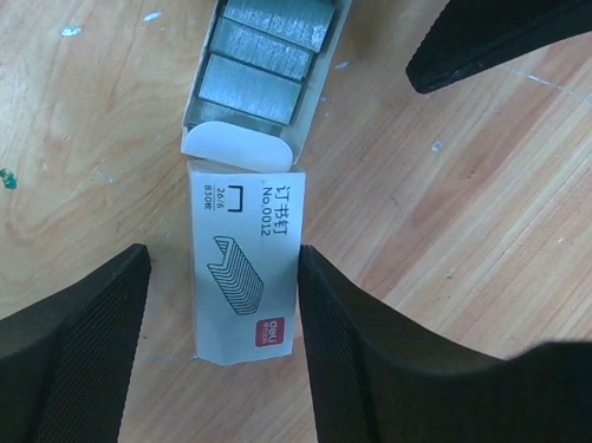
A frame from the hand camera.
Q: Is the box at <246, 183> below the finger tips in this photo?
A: No
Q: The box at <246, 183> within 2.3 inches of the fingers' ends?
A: Yes
